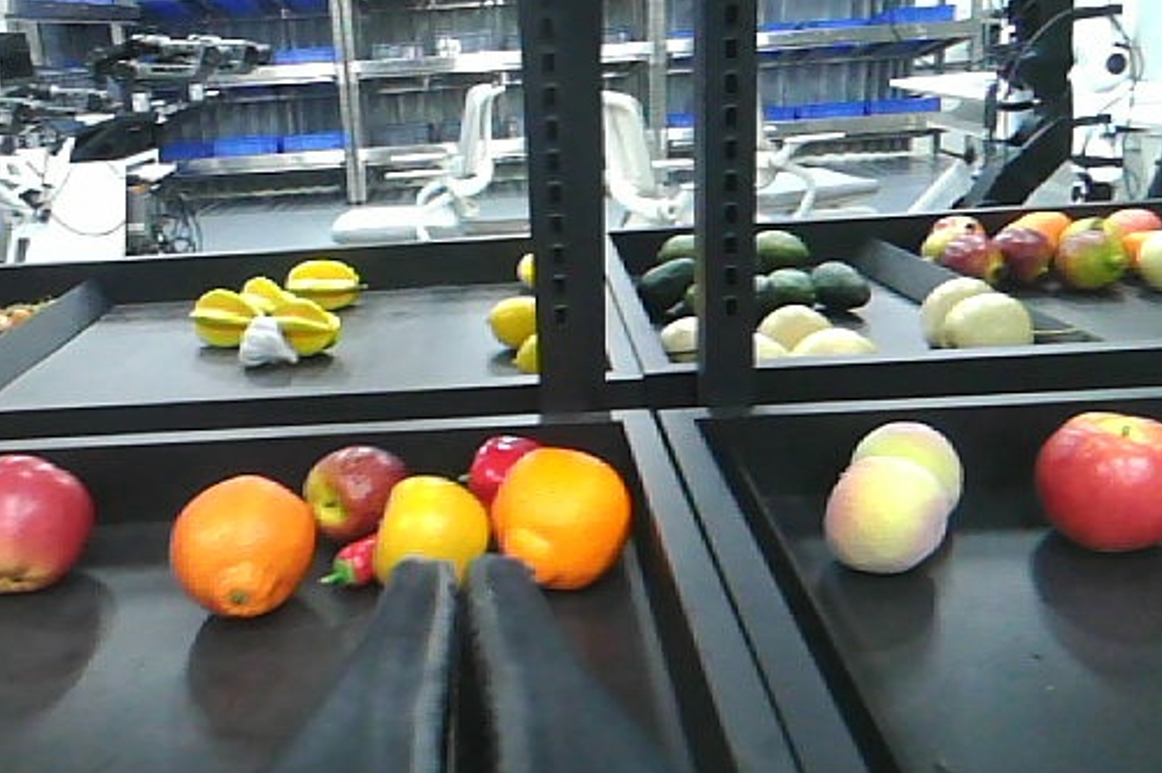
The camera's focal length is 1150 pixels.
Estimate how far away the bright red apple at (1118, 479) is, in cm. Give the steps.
Real size ≈ 9.2 cm
Endpoints: (1118, 413), (1118, 550)
Size in the image = 550 − 413 = 137 px
Distance = focal length × real size ÷ size in the image = 1150 × 9.2 ÷ 137 = 77.2 cm
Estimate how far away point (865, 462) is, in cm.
76.9
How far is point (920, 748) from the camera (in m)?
0.586
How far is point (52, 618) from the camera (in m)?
0.788
